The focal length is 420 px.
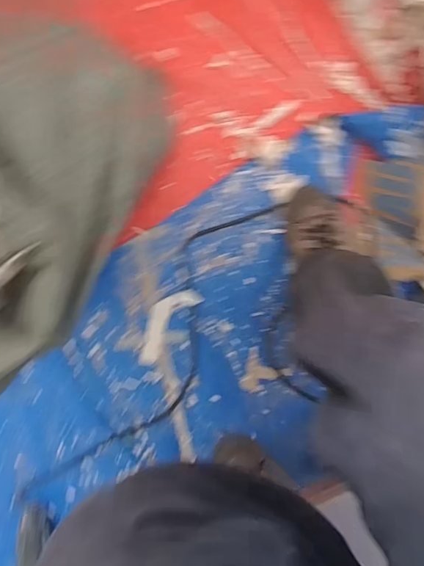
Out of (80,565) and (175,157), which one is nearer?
(80,565)

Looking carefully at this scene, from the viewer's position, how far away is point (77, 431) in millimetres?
758

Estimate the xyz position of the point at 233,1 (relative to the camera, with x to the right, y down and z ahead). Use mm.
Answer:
(34, -444, 597)

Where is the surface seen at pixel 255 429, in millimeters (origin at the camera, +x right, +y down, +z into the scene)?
(72, 238, 751)

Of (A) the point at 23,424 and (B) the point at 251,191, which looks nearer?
(B) the point at 251,191

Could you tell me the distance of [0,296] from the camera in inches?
15.95

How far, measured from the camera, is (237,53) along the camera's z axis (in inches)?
23.92

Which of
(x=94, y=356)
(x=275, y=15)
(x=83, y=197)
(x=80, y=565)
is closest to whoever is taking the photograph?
(x=80, y=565)

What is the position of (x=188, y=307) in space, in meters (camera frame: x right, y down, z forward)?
(-0.041, 0.036, 0.709)

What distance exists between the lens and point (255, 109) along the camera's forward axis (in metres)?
0.62

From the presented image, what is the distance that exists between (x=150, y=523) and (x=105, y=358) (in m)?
0.50

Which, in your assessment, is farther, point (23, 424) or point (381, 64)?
point (23, 424)

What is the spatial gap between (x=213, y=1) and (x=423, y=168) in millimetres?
411

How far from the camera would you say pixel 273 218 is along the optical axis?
687 mm

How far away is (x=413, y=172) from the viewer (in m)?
0.60

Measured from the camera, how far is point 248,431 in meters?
0.75

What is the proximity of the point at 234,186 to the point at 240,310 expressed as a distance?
0.21 meters

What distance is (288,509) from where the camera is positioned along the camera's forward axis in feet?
1.38

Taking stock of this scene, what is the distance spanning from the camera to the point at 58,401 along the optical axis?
2.439 ft

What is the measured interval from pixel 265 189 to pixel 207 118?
0.15 m

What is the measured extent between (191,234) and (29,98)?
333 millimetres

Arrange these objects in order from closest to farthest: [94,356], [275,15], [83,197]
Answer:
[83,197] < [275,15] < [94,356]

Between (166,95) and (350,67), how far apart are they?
288mm
